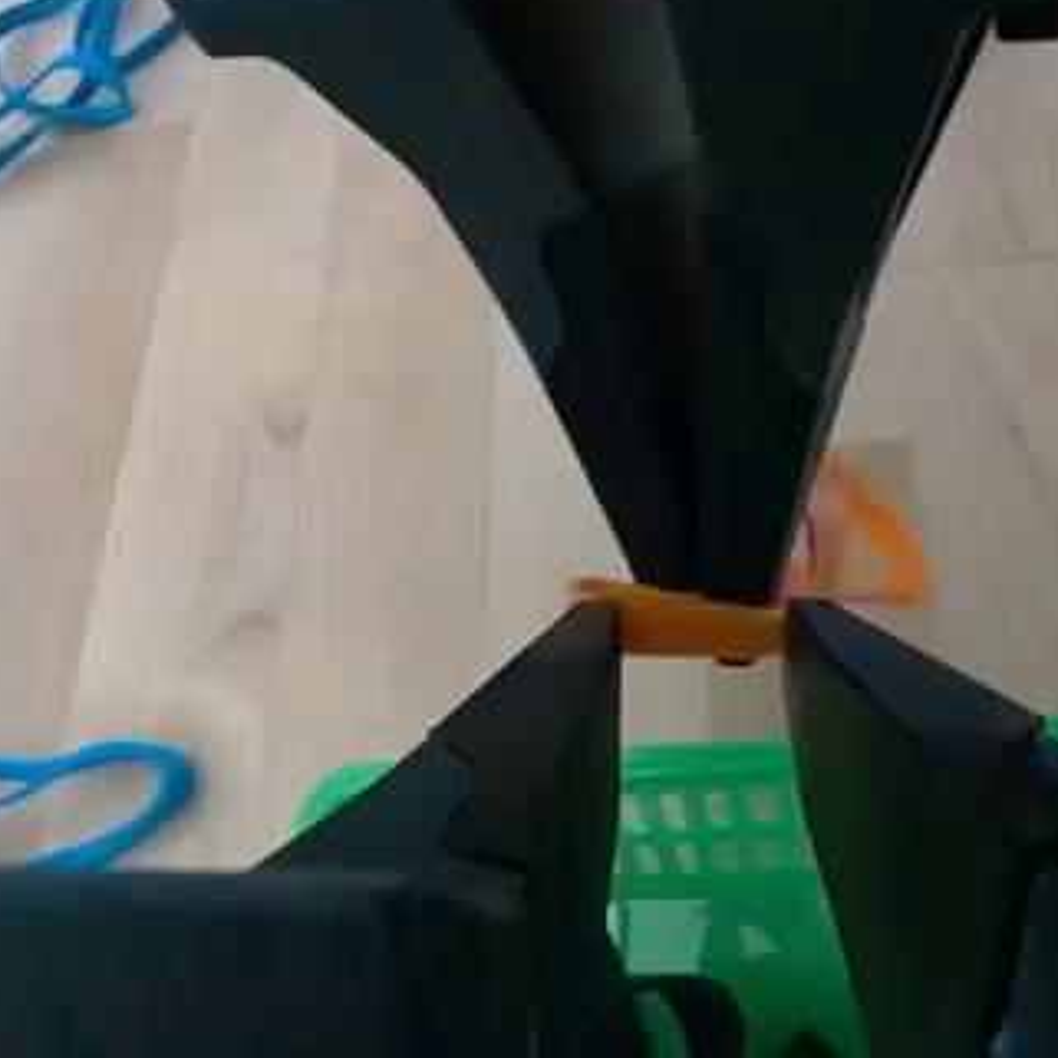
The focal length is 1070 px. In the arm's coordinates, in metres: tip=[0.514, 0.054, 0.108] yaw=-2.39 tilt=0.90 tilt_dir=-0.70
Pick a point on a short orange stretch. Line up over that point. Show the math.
Short orange stretch: at (687, 627)
Spot straight below the gripper: (741, 804)
Offset right in the picture: about -0.002 m
Offset up in the picture: about 0.003 m
Picture right, in the arm's axes = (cos(yaw), sin(yaw)) = (cos(-2.39), sin(-2.39)) = (-0.731, -0.683)
Picture up, in the arm's axes = (-sin(yaw), cos(yaw)) = (0.683, -0.731)
Move = offset right * picture right + offset up * picture up = -0.002 * (-0.731, -0.683) + 0.003 * (0.683, -0.731) = (0.004, -0.001) m
New position = tip + move = (0.514, 0.054) + (0.004, -0.001) = (0.518, 0.053) m
Length of the move = sqrt(0.004^2 + (-0.001)^2) = 0.004 m
Lined up to begin with (within 0.02 m)? 0.004 < 0.02, so yes
